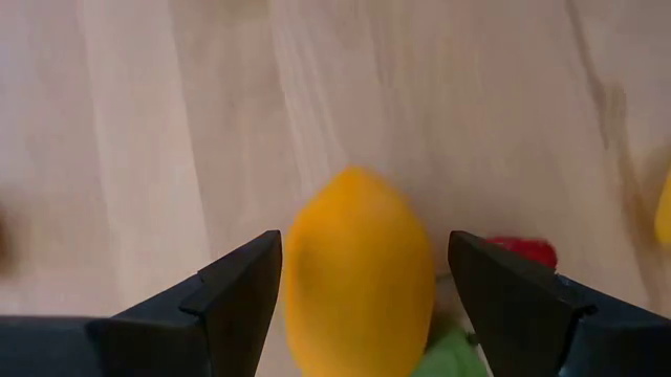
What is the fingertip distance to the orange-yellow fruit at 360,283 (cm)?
1.0 cm
